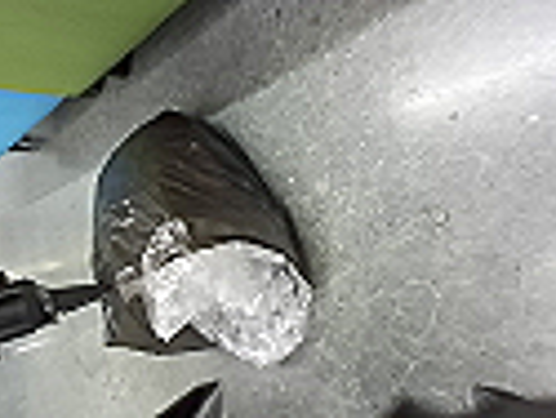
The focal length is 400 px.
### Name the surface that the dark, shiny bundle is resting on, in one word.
Floor

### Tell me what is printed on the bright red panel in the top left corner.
The panel there is green, not red, and no print is visible.

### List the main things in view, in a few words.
Dark plastic bag, crumpled silvery material, grey floor, green and blue objects, black gripper parts

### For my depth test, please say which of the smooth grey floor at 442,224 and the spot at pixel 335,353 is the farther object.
spot at pixel 335,353

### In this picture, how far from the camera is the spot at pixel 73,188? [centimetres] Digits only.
104.6

